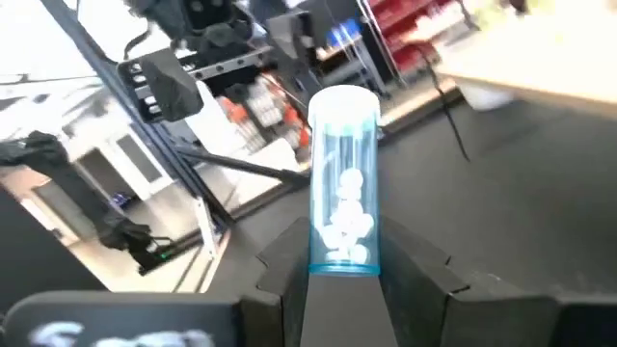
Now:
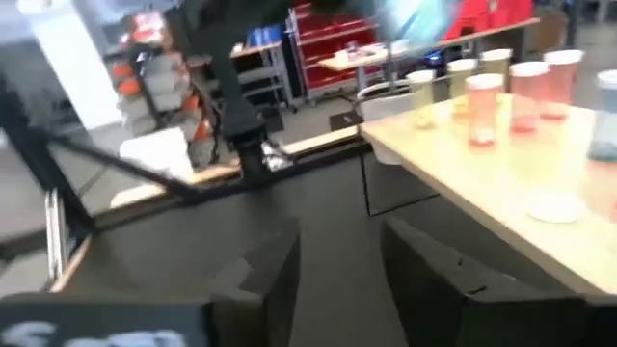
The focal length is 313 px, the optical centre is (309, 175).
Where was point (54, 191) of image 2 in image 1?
[200, 196]
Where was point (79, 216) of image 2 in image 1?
[220, 212]
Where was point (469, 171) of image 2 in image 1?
[546, 67]
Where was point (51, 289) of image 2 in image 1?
[210, 268]
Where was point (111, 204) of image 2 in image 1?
[240, 200]
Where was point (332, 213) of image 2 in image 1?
[427, 167]
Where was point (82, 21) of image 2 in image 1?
hidden
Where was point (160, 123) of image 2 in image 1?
[268, 138]
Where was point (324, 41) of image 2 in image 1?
[406, 18]
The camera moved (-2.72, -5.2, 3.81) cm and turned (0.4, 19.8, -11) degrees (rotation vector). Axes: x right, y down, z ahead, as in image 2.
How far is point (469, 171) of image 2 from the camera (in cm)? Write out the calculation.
In image 1: (546, 67)
Lens distortion: small
With the camera's turn undone = (546, 67) rotated by (-0.4, -19.8, 11) degrees = (419, 117)
Parallax in y = 117 − 171 = -54 px
Pixels from centre = 117 − 175 = -58 px
Depth = (focal length × move down − pixels from centre × move ahead) ÷ parallax = (313 × (-5.2) − (-58) × 3.81) ÷ (-54) = (-1627.6 − (-220.98)) ÷ (-54) = -1406.62 ÷ (-54) = 26.0 cm
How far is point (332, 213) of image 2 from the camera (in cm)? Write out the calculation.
In image 1: (427, 167)
Lens distortion: small
With the camera's turn undone = (427, 167) rotated by (-0.4, -19.8, 11) degrees = (314, 181)
Parallax in y = 181 − 213 = -32 px
Pixels from centre = 181 − 175 = 6 px
Depth = (focal length × move down − pixels from centre × move ahead) ÷ parallax = (313 × (-5.2) − 6 × 3.81) ÷ (-32) = (-1627.6 − 22.86) ÷ (-32) = -1650.46 ÷ (-32) = 51.6 cm
